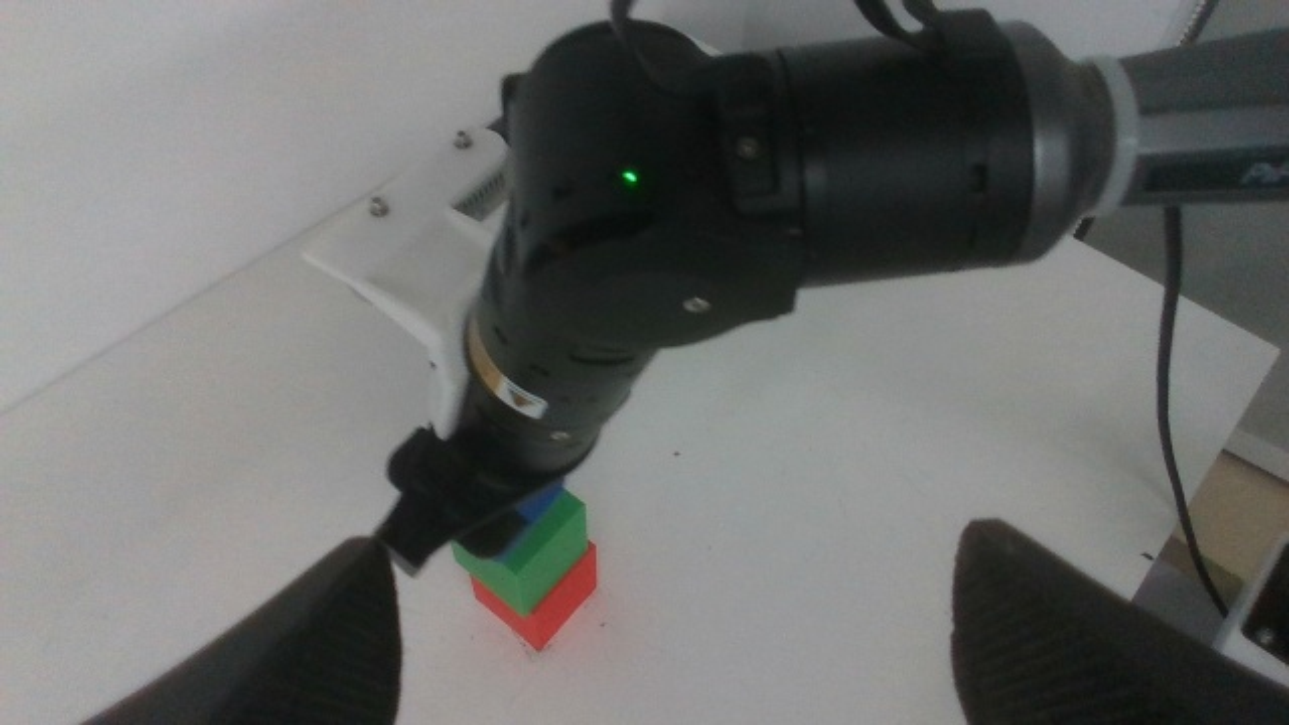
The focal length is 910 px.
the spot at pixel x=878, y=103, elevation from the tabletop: 38cm
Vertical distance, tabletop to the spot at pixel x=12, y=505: 0cm
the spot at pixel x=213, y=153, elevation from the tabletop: 10cm
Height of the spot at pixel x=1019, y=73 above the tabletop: 39cm
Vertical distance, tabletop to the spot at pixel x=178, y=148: 12cm
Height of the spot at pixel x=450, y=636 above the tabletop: 0cm
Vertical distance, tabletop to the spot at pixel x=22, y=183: 14cm
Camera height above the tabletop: 50cm
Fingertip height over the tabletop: 39cm
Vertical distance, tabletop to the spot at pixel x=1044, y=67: 39cm
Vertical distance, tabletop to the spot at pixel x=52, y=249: 9cm
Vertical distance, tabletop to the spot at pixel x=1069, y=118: 38cm
